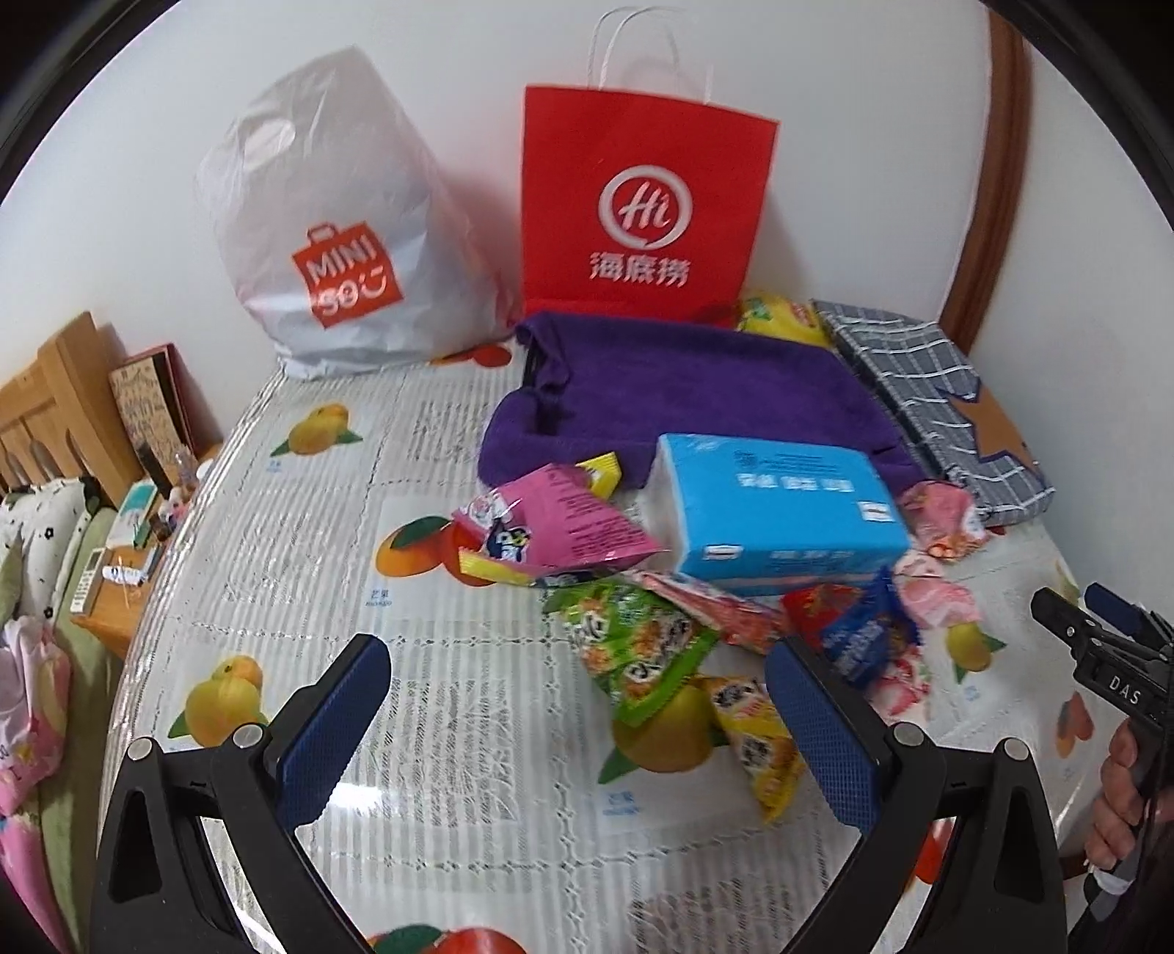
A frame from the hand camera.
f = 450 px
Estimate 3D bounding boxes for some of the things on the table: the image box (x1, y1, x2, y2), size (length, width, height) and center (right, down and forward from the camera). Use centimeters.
- green snack bag: [543, 578, 718, 727]; [8.9, 5.4, 5.5]; [2.0, 7.9, 19.5] cm

